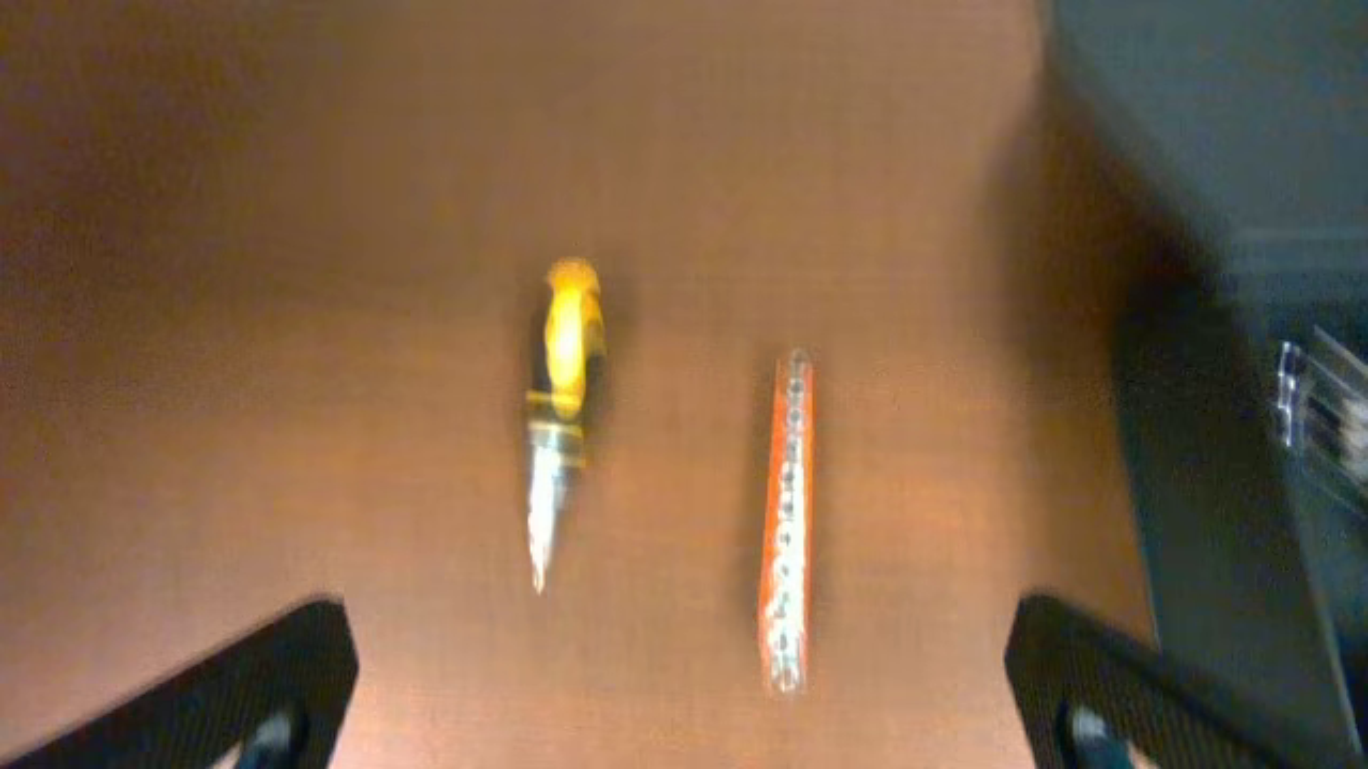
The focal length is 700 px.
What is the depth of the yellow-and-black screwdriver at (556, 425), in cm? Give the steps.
Physical span ≈ 2.6 cm
Edges: (528, 423), (583, 428)
Span in pixels = √((583 − 528)² + (428 − 423)²) = 55 px
Distance from the camera = focal length × physical span ÷ span in pixels = 700 × 2.6 ÷ 55 = 33.1 cm
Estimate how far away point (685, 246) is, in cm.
35.5
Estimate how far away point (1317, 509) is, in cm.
29.7
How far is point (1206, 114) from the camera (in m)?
0.362
